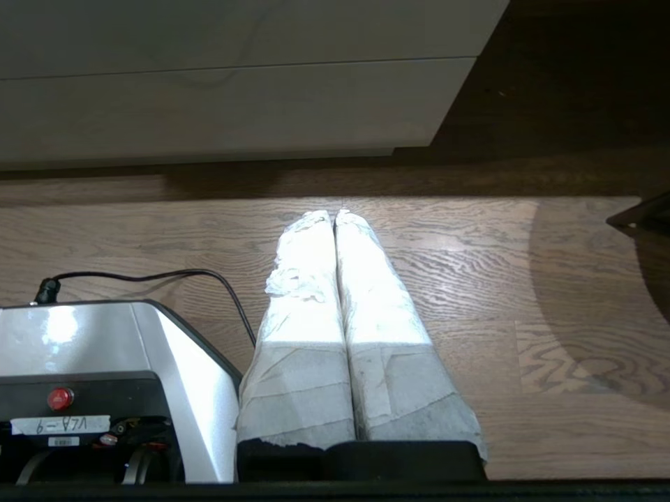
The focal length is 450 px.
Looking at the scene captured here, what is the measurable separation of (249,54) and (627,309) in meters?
0.791

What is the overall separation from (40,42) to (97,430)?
47.3 centimetres

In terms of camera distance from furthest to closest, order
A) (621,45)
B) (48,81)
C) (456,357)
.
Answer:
(621,45) → (456,357) → (48,81)

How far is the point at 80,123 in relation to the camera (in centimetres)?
65.7

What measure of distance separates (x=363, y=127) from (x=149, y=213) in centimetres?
45.2

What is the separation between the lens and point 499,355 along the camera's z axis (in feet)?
2.710

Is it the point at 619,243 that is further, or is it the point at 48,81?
the point at 619,243

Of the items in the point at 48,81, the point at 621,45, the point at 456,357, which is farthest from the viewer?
the point at 621,45

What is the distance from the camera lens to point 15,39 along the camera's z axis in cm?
46.3

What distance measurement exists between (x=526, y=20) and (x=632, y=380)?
2.447 feet

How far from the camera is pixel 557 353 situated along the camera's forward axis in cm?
83.4

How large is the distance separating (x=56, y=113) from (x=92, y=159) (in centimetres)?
19.1

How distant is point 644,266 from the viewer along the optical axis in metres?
0.877

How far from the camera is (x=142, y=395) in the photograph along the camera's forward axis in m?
0.553

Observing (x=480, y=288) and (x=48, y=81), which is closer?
(x=48, y=81)

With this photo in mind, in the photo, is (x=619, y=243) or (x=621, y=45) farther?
(x=621, y=45)

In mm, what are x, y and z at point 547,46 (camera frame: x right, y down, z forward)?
(440, -428, 974)

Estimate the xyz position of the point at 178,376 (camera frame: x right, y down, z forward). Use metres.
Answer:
(-0.202, 0.162, 0.558)

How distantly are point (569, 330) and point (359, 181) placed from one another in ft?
1.543

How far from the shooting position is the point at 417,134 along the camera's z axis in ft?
2.493

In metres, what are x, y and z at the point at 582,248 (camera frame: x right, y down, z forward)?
(0.459, -0.004, 0.878)

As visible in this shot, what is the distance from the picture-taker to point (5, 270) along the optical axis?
826mm

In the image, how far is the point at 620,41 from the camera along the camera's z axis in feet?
3.223
